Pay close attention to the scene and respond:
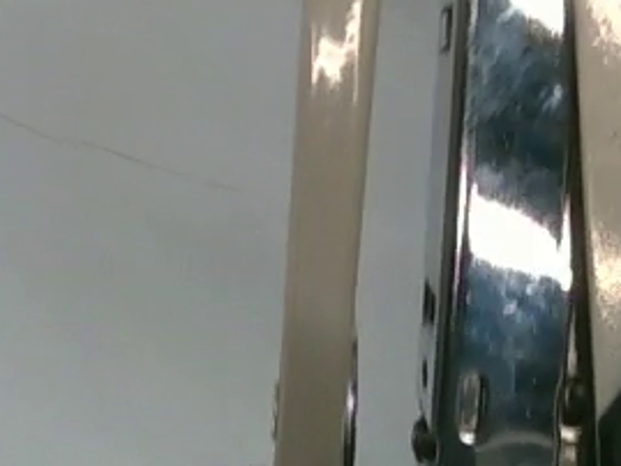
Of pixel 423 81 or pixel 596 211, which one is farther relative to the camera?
pixel 423 81

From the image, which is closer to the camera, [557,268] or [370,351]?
[557,268]

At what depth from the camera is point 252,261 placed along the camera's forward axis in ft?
0.86

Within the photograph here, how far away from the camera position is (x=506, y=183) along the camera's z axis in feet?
0.34

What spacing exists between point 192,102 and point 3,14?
3.21 inches

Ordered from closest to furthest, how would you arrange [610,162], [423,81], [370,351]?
[610,162], [423,81], [370,351]

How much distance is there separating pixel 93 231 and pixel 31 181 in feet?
0.10

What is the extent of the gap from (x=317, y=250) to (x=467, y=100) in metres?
0.03

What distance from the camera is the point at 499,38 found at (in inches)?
4.07

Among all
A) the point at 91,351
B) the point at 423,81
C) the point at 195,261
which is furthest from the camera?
the point at 91,351

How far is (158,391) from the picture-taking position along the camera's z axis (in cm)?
29.2

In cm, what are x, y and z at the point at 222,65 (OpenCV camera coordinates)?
(-2.5, -4.7, 25.1)

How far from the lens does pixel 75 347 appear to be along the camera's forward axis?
308 mm

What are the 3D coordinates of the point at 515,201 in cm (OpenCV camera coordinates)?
(2.4, -0.4, 10.5)

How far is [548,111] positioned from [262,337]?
0.564ft

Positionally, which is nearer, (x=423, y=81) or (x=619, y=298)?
(x=619, y=298)

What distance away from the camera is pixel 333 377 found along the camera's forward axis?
10.6cm

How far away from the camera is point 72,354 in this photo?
31.0 centimetres

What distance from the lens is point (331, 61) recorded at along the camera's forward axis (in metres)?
0.10

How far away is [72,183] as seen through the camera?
292 mm

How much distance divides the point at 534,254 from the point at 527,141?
13 millimetres

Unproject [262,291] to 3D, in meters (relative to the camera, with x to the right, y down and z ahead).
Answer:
(-0.014, 0.017, 0.261)

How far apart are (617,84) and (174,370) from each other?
209 millimetres
